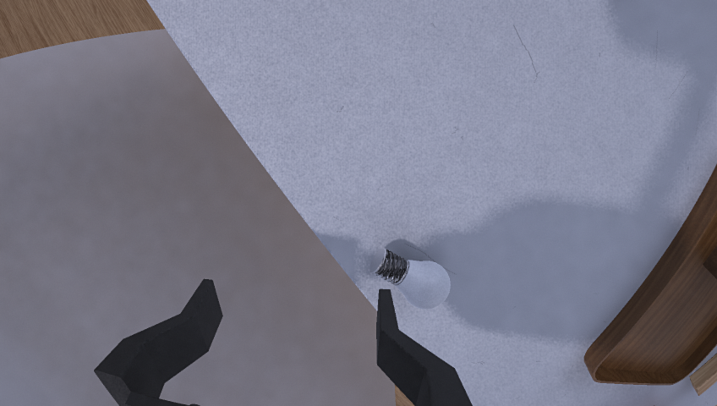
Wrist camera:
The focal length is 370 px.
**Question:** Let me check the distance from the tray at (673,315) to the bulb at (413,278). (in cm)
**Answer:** About 23.8 cm

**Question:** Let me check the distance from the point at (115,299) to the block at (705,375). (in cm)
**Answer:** About 65.7 cm

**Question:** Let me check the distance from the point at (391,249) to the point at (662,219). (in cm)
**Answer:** About 17.2 cm

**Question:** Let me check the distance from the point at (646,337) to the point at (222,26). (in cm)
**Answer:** About 35.2 cm

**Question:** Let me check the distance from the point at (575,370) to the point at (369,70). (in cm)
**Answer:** About 27.0 cm

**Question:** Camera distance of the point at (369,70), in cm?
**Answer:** About 14.3 cm

